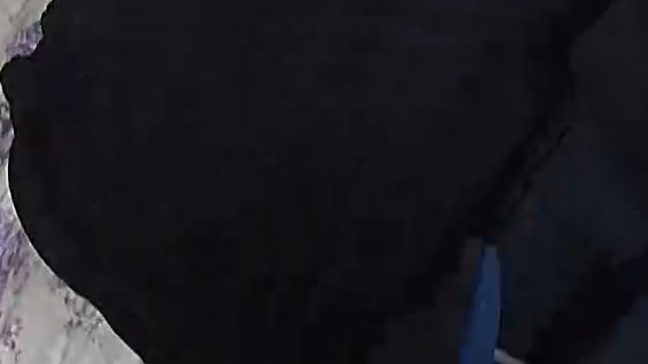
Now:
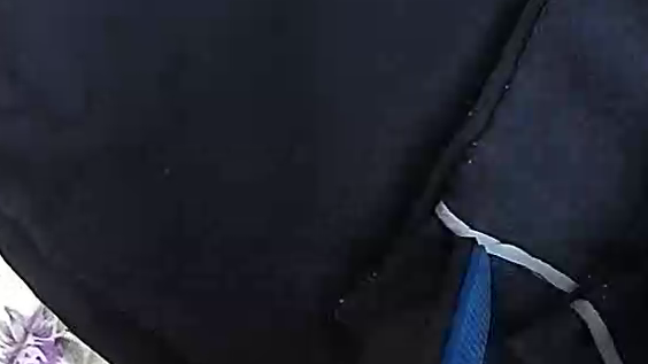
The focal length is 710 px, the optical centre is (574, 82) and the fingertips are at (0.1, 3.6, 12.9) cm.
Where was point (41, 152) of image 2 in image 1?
[131, 240]
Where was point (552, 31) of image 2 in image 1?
[547, 181]
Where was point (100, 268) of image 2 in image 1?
[194, 342]
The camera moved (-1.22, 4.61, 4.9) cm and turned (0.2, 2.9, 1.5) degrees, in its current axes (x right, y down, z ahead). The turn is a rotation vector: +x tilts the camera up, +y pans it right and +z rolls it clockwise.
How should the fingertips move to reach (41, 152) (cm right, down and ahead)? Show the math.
Match in image 1: (131, 240)
Lens distortion: too large to triangulate
Estimated depth ≈ 16.7 cm
Right of the camera ≈ -15.9 cm
Down from the camera ≈ 2.1 cm
Offset = (right, down, depth) − fingertips = (-15.9, 2.1, 16.7) − (0.1, 3.6, 12.9) = (-16.0, -1.5, 3.8) cm
Between the fingers? no
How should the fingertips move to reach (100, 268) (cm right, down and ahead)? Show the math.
Match in image 1: (194, 342)
Lens distortion: too large to triangulate
Estimated depth ≈ 14.4 cm
Right of the camera ≈ -11.9 cm
Down from the camera ≈ 4.6 cm
Offset = (right, down, depth) − fingertips = (-11.9, 4.6, 14.4) − (0.1, 3.6, 12.9) = (-12.0, 1.0, 1.5) cm
Between the fingers? no
